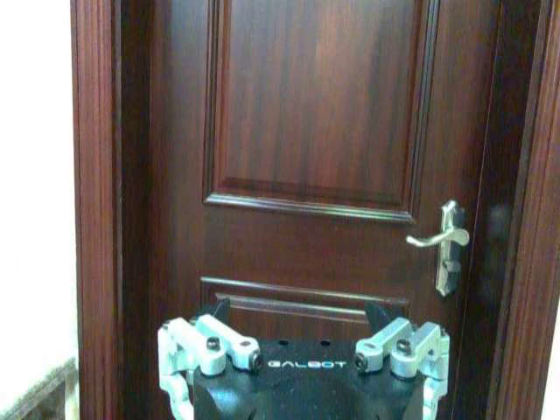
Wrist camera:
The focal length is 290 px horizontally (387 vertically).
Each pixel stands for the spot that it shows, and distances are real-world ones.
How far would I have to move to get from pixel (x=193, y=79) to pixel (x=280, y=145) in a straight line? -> It comes to 192 mm.
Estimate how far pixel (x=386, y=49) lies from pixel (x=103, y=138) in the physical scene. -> Somewhere around 510 mm.
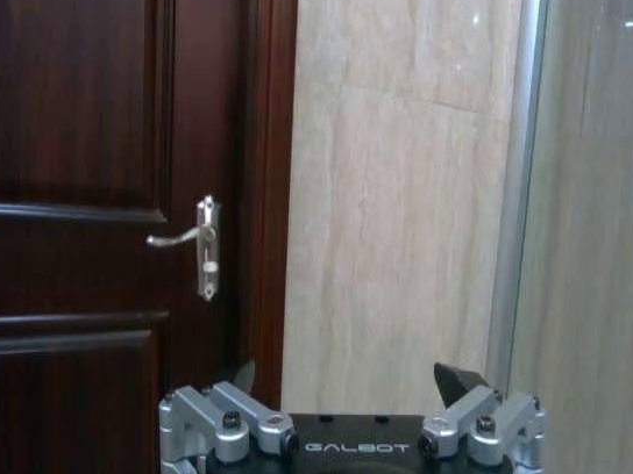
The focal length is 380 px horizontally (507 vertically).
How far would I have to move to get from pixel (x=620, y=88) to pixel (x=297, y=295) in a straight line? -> It comes to 838 mm.
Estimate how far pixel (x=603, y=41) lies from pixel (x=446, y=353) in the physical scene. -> Somewhere around 625 mm.
